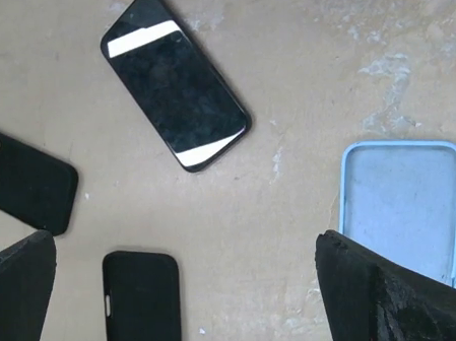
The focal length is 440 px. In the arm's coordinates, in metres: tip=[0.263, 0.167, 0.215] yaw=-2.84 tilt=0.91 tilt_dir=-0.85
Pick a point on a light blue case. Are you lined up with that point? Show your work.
Light blue case: pixel (401, 175)
Where the gripper would land if lowered straight down: (314, 192)
Offset right in the picture ≈ 0.059 m
Offset up in the picture ≈ 0.014 m
Picture right, in the arm's axes = (cos(yaw), sin(yaw)) = (cos(-2.84), sin(-2.84)) = (-0.955, -0.297)
Picture up, in the arm's axes = (-sin(yaw), cos(yaw)) = (0.297, -0.955)
Move = offset right × picture right + offset up × picture up = 0.059 × (-0.955, -0.297) + 0.014 × (0.297, -0.955) = (-0.052, -0.031) m
New position = tip + move = (0.263, 0.167) + (-0.052, -0.031) = (0.211, 0.136) m
Distance to move = √((-0.052)² + (-0.031)²) = 0.061 m
Lined up (within 0.02 m)? 0.061 ≥ 0.02, so no
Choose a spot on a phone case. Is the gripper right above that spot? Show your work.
Phone case: pixel (141, 273)
Where the gripper would land if lowered straight down: (314, 192)
Offset right in the picture ≈ -0.151 m
Offset up in the picture ≈ -0.079 m
Picture right, in the arm's axes = (cos(yaw), sin(yaw)) = (cos(-2.84), sin(-2.84)) = (-0.955, -0.297)
Picture up, in the arm's axes = (-sin(yaw), cos(yaw)) = (0.297, -0.955)
Move = offset right × picture right + offset up × picture up = -0.151 × (-0.955, -0.297) + (-0.079) × (0.297, -0.955) = (0.121, 0.120) m
New position = tip + move = (0.263, 0.167) + (0.121, 0.120) = (0.384, 0.287) m
Distance to move = √(0.121² + 0.120²) = 0.170 m
Lined up (within 0.02 m)? 0.170 ≥ 0.02, so no
